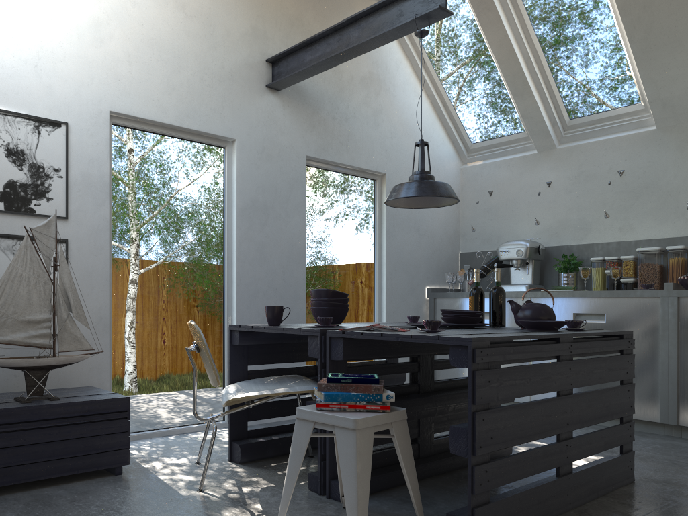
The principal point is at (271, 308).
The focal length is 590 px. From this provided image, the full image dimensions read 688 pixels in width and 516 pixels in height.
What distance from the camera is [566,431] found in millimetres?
2608

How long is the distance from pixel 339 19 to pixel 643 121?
2.63m

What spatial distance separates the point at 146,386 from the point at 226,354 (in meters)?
0.67

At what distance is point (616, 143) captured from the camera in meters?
4.94

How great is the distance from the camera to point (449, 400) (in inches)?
125

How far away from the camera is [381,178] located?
17.8ft

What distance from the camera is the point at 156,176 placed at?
4031 millimetres

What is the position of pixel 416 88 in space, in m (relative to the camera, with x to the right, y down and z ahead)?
(1.42, -2.12, 5.66)

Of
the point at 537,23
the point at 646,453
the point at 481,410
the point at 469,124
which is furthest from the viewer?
the point at 469,124

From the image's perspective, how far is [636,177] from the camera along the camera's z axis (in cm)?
482

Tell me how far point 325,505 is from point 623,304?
311 cm

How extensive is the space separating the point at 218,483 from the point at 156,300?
1.50 meters

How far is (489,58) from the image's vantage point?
5234 millimetres

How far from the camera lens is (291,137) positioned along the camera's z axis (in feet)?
15.3

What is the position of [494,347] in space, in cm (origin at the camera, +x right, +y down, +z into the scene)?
(87, 15, 229)

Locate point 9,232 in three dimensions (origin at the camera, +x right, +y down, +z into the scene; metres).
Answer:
(-1.49, -0.43, 3.35)

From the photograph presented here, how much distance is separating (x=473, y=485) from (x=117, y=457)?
71.3 inches

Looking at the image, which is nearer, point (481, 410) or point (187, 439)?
point (481, 410)

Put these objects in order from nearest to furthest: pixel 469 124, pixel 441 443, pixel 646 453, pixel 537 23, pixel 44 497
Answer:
pixel 44 497
pixel 441 443
pixel 646 453
pixel 537 23
pixel 469 124

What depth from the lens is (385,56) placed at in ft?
17.6

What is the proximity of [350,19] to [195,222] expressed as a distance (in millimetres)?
1702

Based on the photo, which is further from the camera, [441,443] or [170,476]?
[441,443]

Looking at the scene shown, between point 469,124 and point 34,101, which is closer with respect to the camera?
point 34,101
